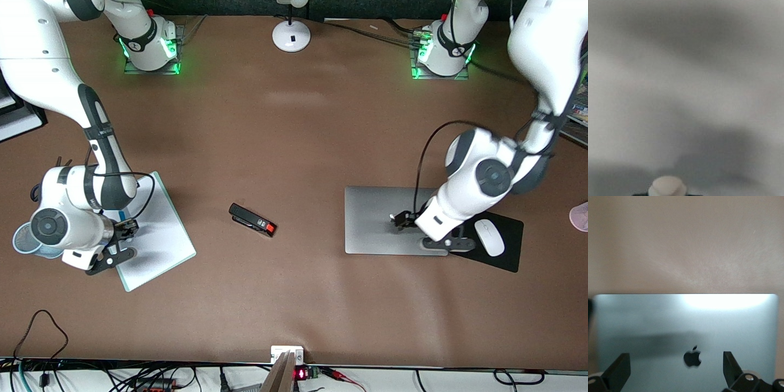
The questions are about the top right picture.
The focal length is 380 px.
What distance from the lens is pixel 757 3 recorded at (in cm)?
16.8

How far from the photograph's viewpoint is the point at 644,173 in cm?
19.6

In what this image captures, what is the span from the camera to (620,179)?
0.650ft

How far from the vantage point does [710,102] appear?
18.3 cm

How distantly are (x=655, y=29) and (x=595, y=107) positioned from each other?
0.048 metres

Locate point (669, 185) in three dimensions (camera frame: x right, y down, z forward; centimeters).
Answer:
(-0.7, 3.7, 16.2)

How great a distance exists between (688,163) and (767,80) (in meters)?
0.057

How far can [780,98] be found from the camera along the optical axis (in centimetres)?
18.2

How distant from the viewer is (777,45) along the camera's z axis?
0.570ft

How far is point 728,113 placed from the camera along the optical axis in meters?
0.185

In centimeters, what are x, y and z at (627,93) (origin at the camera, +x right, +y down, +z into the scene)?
(-2.8, -0.2, 18.3)

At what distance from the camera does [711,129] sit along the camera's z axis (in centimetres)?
18.8

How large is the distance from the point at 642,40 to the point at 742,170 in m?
0.082

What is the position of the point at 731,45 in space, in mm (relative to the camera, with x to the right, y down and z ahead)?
(21, -24, 174)

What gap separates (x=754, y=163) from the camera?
0.194 m

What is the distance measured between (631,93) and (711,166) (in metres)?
0.055

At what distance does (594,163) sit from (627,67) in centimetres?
5.3
